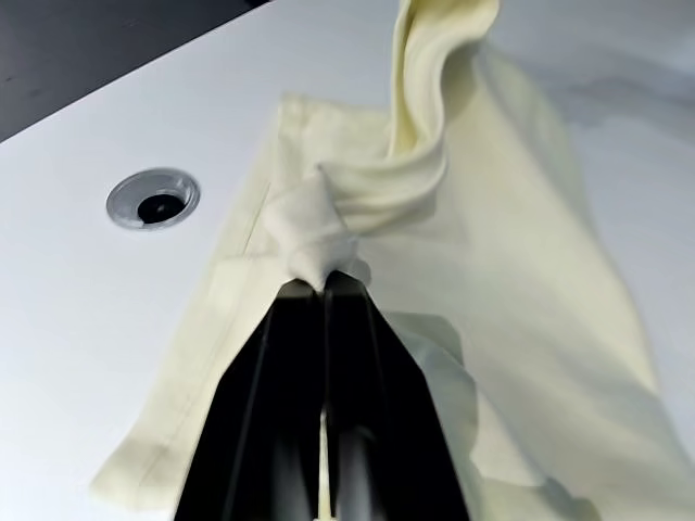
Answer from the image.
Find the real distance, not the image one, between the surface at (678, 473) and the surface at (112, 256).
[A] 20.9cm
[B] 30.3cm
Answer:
[B]
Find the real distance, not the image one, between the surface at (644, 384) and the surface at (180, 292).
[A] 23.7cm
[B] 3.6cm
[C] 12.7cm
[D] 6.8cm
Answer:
[A]
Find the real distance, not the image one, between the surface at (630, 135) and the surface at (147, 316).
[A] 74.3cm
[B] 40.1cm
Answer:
[B]
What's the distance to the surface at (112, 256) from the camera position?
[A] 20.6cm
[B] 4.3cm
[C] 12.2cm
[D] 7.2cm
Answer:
[A]
